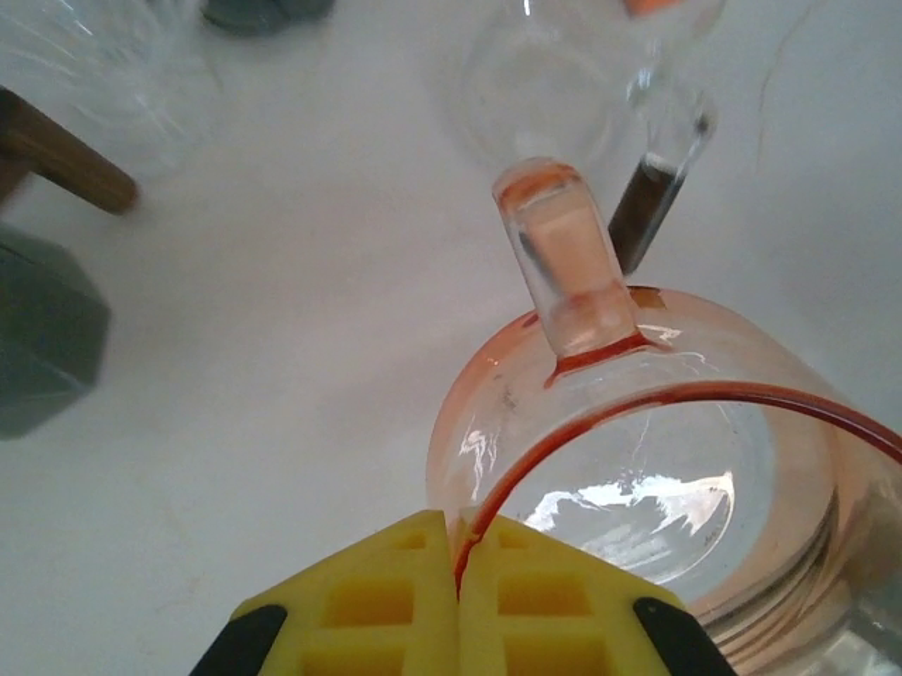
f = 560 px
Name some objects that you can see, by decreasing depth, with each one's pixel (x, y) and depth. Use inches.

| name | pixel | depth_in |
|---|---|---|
| clear glass mug | [519, 79] | 12.3 |
| clear glass mug | [128, 78] | 10.7 |
| dark green object | [54, 321] | 8.6 |
| brown wooden handle | [30, 138] | 7.1 |

